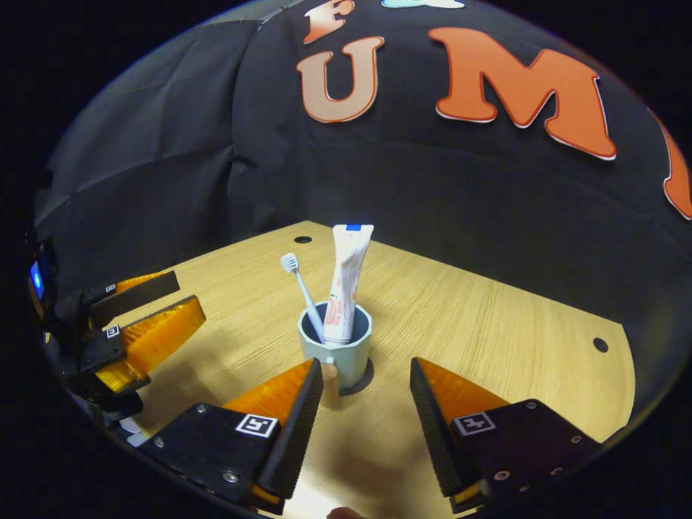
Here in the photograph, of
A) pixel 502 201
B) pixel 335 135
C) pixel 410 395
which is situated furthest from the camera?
pixel 335 135

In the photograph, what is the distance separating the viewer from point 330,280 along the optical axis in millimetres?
503

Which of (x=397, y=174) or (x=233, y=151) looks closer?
(x=397, y=174)

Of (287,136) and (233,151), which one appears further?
(233,151)

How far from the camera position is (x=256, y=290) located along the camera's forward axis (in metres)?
0.463

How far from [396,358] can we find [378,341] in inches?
1.77

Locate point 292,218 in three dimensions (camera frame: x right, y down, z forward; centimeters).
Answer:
(-18.7, -16.0, 78.0)

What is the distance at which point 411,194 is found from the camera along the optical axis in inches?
18.07

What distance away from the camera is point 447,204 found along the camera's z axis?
418 millimetres

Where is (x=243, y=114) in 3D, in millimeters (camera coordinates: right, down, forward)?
(-375, -582, 600)

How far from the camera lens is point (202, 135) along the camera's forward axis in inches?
23.75

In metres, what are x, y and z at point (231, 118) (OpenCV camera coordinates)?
(-0.437, -0.591, 0.620)

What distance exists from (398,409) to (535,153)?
474 millimetres

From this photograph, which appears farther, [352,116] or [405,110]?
[352,116]

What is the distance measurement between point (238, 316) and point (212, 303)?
8.9 cm

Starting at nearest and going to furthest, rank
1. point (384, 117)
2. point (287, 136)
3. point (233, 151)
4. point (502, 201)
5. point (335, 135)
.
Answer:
point (502, 201)
point (384, 117)
point (335, 135)
point (287, 136)
point (233, 151)

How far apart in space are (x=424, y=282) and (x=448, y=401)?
413mm

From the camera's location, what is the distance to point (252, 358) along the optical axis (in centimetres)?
29.4

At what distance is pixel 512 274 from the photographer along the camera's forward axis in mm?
390

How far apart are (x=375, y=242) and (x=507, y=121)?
467mm

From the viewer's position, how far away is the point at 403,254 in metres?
0.566

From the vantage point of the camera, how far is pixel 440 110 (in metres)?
0.308

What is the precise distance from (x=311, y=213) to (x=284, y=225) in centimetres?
17.7
